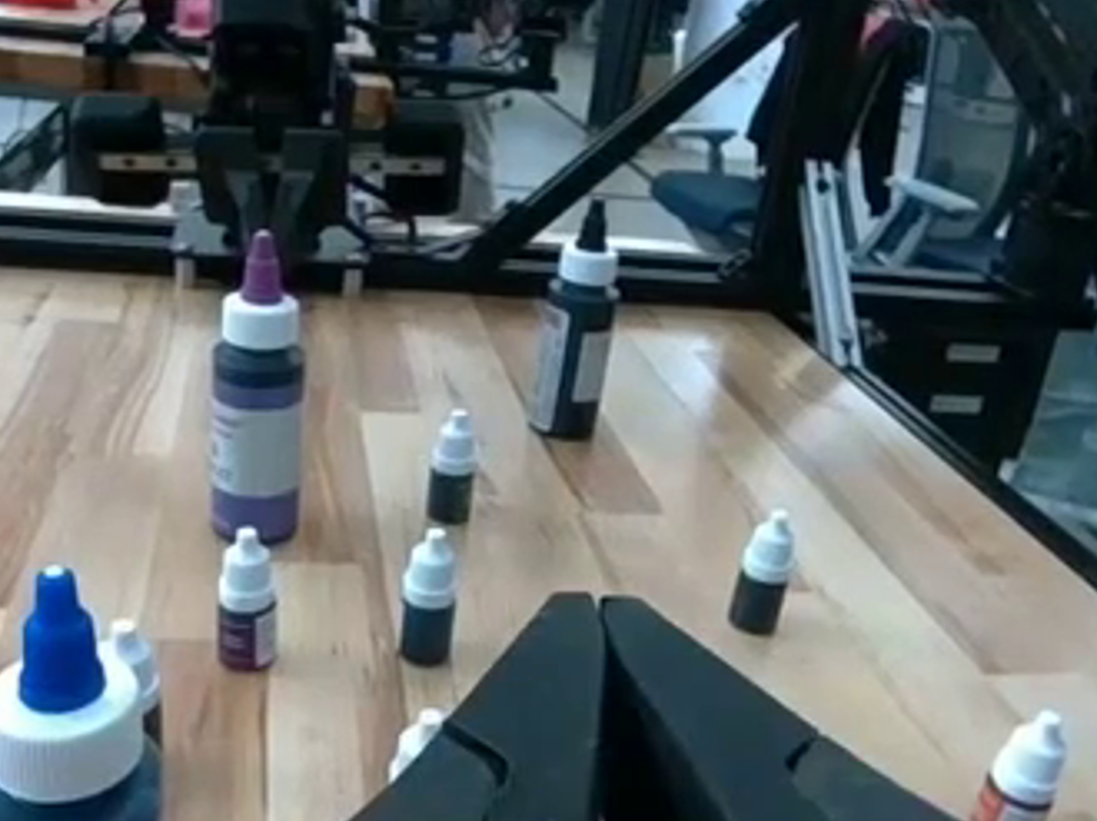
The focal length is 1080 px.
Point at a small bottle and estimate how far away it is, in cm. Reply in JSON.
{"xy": [583, 287], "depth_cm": 51.7}
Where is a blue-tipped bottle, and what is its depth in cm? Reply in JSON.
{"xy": [64, 776], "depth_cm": 19.0}
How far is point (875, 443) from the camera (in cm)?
59.7
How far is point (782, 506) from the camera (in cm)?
51.3
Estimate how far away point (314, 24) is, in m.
0.508
